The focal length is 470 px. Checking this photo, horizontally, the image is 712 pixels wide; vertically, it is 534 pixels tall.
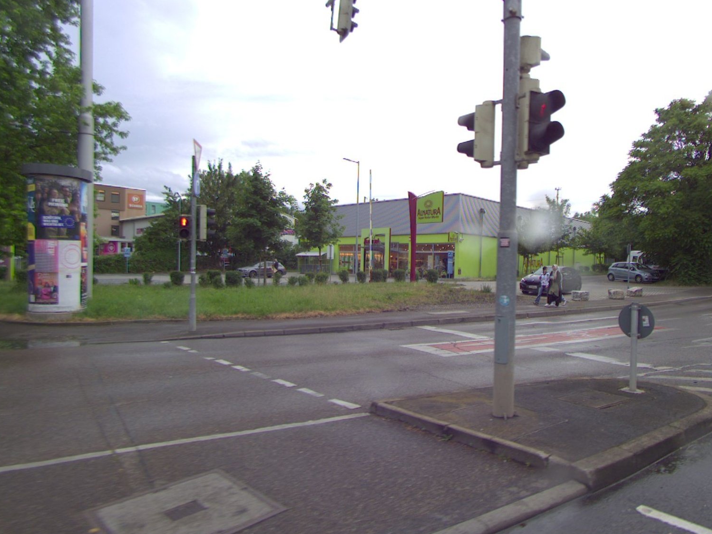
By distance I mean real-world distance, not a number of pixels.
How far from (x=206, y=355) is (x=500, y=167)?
6.45 metres

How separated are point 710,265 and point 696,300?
51.6 ft

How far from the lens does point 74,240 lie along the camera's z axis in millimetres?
13729

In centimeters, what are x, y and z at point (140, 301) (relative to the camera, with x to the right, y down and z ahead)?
(-639, 99, 1442)

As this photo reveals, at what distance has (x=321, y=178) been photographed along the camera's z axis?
29265mm

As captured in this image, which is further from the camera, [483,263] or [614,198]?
[483,263]

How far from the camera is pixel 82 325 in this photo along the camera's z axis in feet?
42.0

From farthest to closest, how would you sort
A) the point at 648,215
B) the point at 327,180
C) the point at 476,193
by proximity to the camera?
the point at 476,193 > the point at 648,215 > the point at 327,180

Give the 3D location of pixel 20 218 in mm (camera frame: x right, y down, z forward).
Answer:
(-10760, -1512, 15871)

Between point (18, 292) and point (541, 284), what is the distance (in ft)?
63.8

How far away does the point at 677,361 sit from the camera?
789 cm

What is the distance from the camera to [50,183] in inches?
525

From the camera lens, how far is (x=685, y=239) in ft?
104

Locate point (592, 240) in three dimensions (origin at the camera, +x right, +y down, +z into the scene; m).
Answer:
(26.61, -2.82, 51.02)

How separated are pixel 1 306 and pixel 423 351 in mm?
12451

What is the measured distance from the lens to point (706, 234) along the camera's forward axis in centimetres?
3085

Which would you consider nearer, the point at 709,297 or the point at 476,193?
the point at 709,297

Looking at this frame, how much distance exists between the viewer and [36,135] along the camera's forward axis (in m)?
16.6

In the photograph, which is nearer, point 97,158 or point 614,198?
point 97,158

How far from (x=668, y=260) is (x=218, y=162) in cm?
4633

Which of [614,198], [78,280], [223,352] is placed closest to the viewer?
[223,352]

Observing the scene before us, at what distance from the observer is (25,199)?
53.9 ft

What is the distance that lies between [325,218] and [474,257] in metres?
20.5
